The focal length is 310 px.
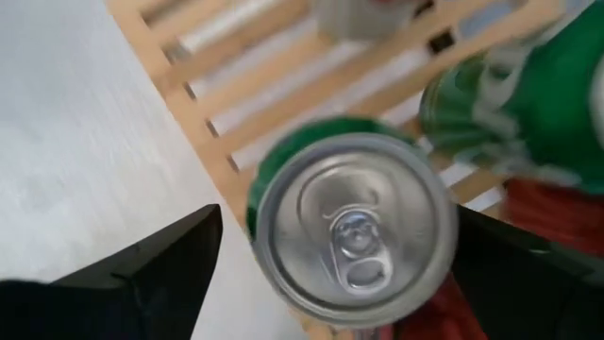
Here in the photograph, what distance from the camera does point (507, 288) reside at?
0.076 metres

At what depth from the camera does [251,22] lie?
7.46 inches

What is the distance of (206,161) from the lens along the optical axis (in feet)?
0.658

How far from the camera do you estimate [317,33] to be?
0.190 m

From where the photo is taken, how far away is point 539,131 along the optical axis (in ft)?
0.333

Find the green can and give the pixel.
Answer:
(354, 227)

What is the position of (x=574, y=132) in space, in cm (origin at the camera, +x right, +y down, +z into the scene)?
(8.1, -1.1, 9.1)

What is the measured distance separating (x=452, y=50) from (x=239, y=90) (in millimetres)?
135

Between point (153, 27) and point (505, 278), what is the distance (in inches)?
8.49

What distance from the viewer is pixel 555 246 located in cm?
7.3

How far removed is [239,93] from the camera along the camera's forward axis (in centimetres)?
19.4

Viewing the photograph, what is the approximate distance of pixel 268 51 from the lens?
0.191 meters

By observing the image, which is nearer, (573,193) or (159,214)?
(573,193)

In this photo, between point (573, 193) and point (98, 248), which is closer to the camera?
point (573, 193)

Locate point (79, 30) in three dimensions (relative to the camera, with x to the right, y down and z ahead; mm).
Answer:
(-254, -160, 351)

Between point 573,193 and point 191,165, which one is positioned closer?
point 573,193

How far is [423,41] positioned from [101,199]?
1.259 ft

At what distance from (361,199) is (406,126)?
0.130 metres
